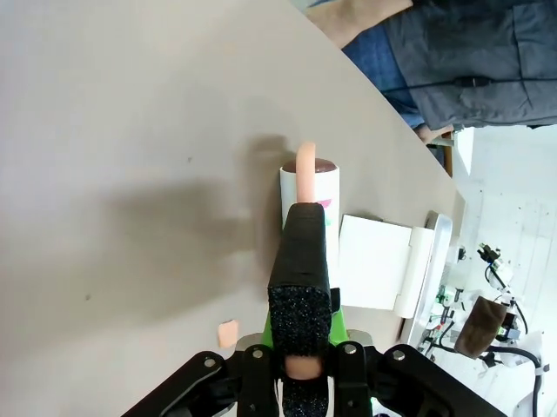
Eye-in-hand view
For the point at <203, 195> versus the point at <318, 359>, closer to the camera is the point at <318, 359>.
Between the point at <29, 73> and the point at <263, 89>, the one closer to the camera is the point at <29, 73>.
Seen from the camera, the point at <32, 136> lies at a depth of 10.9 cm.
